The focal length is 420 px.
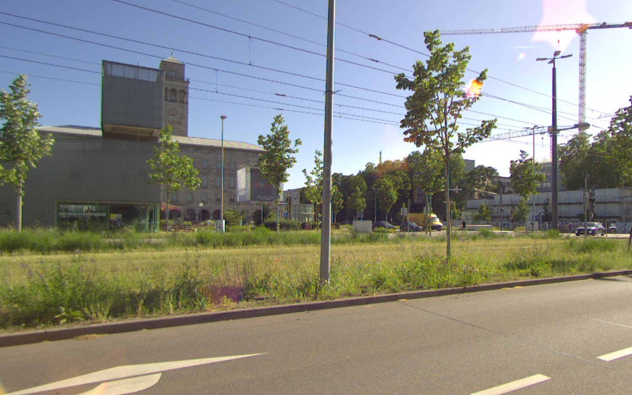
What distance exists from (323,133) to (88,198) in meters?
31.4

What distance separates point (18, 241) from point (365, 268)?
11.1m

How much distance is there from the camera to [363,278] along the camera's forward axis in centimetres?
829

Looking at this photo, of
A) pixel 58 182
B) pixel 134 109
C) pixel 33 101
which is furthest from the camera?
pixel 134 109

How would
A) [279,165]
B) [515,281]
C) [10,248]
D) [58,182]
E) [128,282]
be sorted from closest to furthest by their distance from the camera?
[128,282] < [515,281] < [10,248] < [279,165] < [58,182]

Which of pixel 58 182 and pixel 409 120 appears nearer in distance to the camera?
pixel 409 120

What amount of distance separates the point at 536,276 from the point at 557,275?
0.86 metres

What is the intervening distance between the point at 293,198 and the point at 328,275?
2748 inches

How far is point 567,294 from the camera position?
764 centimetres

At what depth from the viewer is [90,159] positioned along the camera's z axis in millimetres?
33195

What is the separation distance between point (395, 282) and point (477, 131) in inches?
188

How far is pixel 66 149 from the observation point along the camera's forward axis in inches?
1280

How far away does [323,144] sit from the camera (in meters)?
7.33

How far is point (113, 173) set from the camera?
33852 millimetres

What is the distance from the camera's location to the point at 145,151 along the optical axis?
35009 mm

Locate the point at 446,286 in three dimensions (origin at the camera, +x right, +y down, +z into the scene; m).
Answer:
(2.46, 1.62, 7.73)

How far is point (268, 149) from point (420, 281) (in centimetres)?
1293

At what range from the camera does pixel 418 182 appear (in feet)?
84.5

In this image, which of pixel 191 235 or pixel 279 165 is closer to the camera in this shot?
pixel 191 235

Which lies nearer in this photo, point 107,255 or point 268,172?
point 107,255

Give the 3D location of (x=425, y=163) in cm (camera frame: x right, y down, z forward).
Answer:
(649, -191, 2454)

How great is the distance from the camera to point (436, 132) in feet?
34.1

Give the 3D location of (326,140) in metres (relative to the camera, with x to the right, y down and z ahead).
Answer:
(0.19, -0.96, 7.33)
